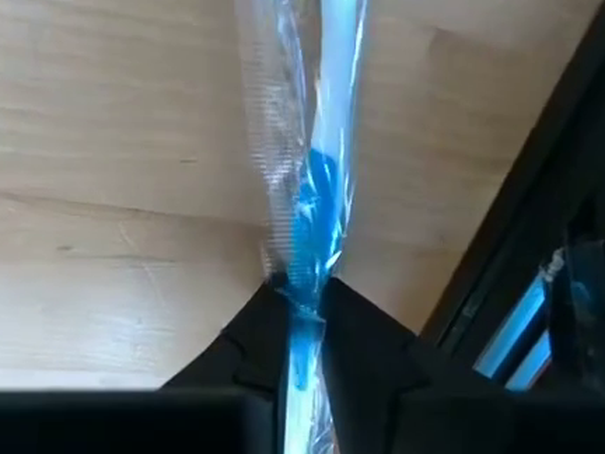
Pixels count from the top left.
(1) Work out which of pixel (115, 250) and pixel (408, 271) is closer to the camera.
Solution: pixel (115, 250)
(2) Work out which of pixel (370, 154) and pixel (437, 363) is closer to the camera.
Solution: pixel (437, 363)
(3) Tell me the distance between the camera and the wrapped blue toothbrush seen at (311, 237). In cm, please.
Solution: 9.9
(4) I'd like the distance from the camera to pixel (154, 182). In cm, please.
Solution: 8.7
(5) What's the range from the camera to pixel (34, 192)? In cm, please.
Solution: 8.2
(6) Could you estimate how far pixel (128, 219) is from the camera? In cm, please.
Solution: 8.9
